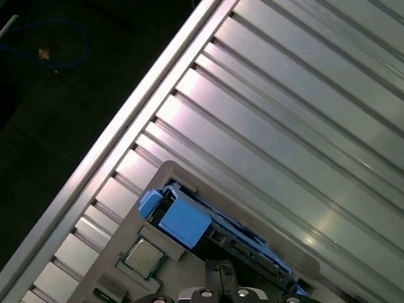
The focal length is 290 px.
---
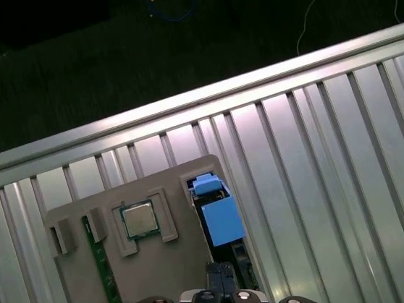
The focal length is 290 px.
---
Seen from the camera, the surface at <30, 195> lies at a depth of 0.327 m.
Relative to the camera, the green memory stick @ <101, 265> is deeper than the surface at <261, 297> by 0.179 m.
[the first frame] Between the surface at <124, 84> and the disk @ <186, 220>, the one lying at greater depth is the surface at <124, 84>.
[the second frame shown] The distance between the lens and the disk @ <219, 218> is 0.174 m.
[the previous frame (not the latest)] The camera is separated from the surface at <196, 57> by 0.347 m.
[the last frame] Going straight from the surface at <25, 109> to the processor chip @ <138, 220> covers 1.100 m.
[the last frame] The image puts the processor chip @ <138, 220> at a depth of 0.310 m.
